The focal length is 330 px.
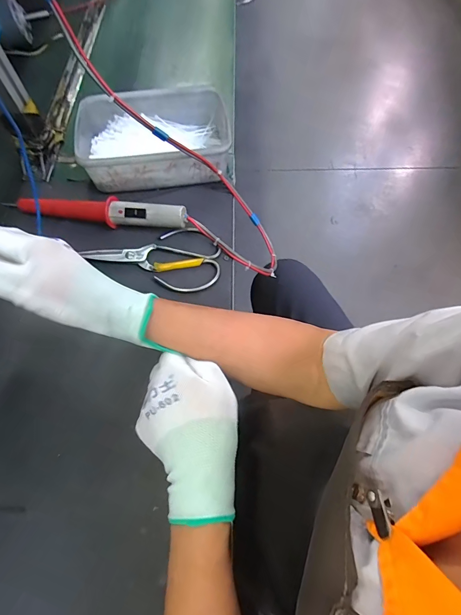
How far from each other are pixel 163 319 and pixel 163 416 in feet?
0.28

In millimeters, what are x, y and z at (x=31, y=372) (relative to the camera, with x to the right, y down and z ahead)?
(-240, 78, 397)

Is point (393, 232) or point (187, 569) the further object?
point (393, 232)

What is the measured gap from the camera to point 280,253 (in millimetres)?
1336

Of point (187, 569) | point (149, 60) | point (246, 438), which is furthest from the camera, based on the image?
point (149, 60)

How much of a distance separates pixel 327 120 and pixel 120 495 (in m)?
2.00

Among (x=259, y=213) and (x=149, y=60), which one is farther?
(x=259, y=213)

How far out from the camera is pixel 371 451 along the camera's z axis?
9.36 inches

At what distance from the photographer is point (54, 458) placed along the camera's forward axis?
362 millimetres

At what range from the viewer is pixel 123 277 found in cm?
45.5

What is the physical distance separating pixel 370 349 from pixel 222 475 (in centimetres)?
15.8

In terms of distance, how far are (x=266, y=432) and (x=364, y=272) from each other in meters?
1.05

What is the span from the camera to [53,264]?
276 mm

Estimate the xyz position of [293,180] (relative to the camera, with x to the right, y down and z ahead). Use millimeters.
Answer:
(273, -553, 1435)

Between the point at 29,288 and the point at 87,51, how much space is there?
2.302ft

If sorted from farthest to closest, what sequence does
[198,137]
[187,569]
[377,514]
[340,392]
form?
[198,137] → [340,392] → [187,569] → [377,514]

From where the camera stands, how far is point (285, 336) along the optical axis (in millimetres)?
328

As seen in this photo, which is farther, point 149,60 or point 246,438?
point 149,60

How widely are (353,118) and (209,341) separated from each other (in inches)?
76.52

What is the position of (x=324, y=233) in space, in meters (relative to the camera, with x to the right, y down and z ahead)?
(0.392, -0.309, 1.380)

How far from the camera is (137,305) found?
292mm

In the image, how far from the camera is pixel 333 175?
1483 mm

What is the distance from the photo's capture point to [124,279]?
45.5 cm
